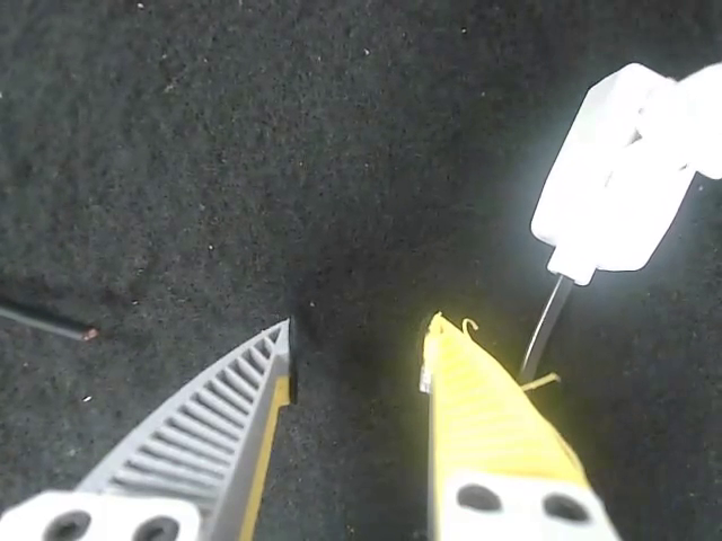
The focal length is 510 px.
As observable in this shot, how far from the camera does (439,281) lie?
5.74 inches

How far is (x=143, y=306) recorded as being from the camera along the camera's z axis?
0.459ft

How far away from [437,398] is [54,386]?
103 mm

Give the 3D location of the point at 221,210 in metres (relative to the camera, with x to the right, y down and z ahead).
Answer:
(-0.035, -0.015, 0.142)

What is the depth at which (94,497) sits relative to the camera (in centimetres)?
7.3

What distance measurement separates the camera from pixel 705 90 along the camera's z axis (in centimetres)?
11.5

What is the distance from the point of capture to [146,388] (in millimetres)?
139

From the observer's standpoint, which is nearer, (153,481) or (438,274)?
(153,481)

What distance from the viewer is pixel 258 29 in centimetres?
14.4

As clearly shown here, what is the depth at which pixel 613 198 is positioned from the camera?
0.131m

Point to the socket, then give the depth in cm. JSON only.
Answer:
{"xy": [614, 169], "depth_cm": 13.0}

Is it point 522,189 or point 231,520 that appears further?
point 522,189

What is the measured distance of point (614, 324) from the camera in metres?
0.148

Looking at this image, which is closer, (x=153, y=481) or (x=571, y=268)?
(x=153, y=481)

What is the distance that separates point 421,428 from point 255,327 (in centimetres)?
5.5

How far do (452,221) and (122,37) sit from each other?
10.5cm

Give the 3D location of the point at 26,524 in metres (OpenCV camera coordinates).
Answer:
(-0.043, 0.035, 0.067)

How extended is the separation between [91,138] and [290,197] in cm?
5.6
